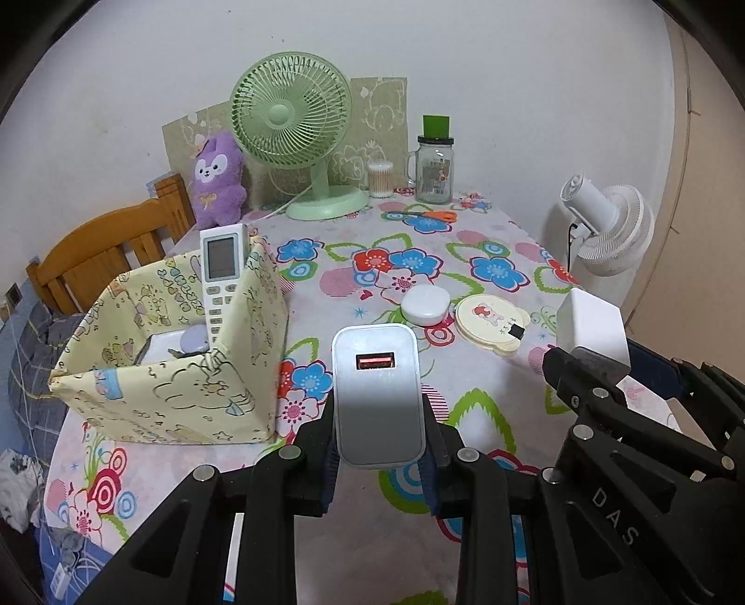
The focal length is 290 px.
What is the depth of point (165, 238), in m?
0.617
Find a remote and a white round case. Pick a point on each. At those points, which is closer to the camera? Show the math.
Remote: pixel (223, 278), depth ~ 22.1 cm
White round case: pixel (425, 305), depth ~ 27.7 cm
Comparison: 22.1 < 27.7
Closer to the camera: remote
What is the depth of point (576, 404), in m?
0.092
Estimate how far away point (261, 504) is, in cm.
5.5
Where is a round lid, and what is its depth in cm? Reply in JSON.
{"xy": [489, 323], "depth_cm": 26.5}
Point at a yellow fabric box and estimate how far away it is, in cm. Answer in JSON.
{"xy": [186, 372], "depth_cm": 12.7}
